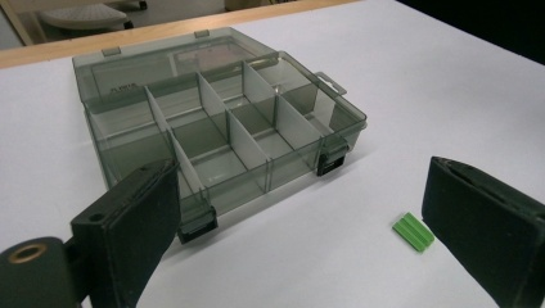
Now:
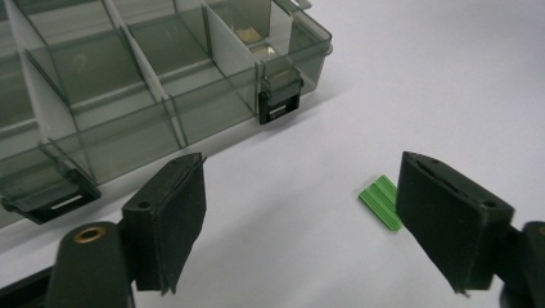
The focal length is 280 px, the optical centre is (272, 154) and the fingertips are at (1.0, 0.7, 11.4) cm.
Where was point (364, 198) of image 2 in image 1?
[397, 228]
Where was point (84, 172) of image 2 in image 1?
[213, 209]
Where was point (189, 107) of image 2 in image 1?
[279, 166]
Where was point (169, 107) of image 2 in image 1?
[269, 166]
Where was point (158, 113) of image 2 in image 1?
[263, 170]
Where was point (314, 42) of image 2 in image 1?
[355, 121]
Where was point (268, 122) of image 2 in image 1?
[323, 175]
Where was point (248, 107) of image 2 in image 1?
[307, 164]
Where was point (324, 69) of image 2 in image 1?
[359, 137]
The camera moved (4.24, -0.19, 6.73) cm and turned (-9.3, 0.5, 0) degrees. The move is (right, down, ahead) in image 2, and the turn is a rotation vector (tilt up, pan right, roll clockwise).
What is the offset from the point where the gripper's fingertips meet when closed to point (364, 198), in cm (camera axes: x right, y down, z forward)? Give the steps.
In image 1: (397, 228)
Lens distortion: small
Without the rotation = (397, 228) rotated by (9.3, -0.5, 0) degrees = (391, 181)
Parallax in x = 391 − 364 = 27 px
Pixels from centre = 391 − 272 = 119 px
Depth = (focal length × move right − pixels from centre × move ahead) ÷ parallax = (280 × 4.24 − 119 × 6.73) ÷ 27 = (1187.2 − 800.87) ÷ 27 = 386.33 ÷ 27 = 14.3 cm
Right of the camera = (x − centre x) × depth ÷ focal length = (364 − 272) × 14.3 ÷ 280 = 4.7 cm
Down from the camera = (y − centre y) × depth ÷ focal length = (198 − 154) × 14.3 ÷ 280 = 2.2 cm
Offset = (right, down, depth) − fingertips = (4.7, 2.2, 14.3) − (1.0, 0.7, 11.4) = (3.7, 1.5, 2.9) cm
Between the fingers? no
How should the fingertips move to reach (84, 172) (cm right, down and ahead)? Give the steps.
In image 1: (213, 209)
Lens distortion: small
Without the rotation = (213, 209) rotated by (9.3, -0.5, 0) degrees = (212, 163)
Parallax in x = 212 − 84 = 128 px
Pixels from centre = 212 − 272 = -60 px
Depth = (focal length × move right − pixels from centre × move ahead) ÷ parallax = (280 × 4.24 − (-60) × 6.73) ÷ 128 = (1187.2 − (-403.8)) ÷ 128 = 1591 ÷ 128 = 12.4 cm
Right of the camera = (x − centre x) × depth ÷ focal length = (84 − 272) × 12.4 ÷ 280 = -8.3 cm
Down from the camera = (y − centre y) × depth ÷ focal length = (172 − 154) × 12.4 ÷ 280 = 0.8 cm
Offset = (right, down, depth) − fingertips = (-8.3, 0.8, 12.4) − (1.0, 0.7, 11.4) = (-9.3, 0.1, 1.0) cm
Between the fingers? no
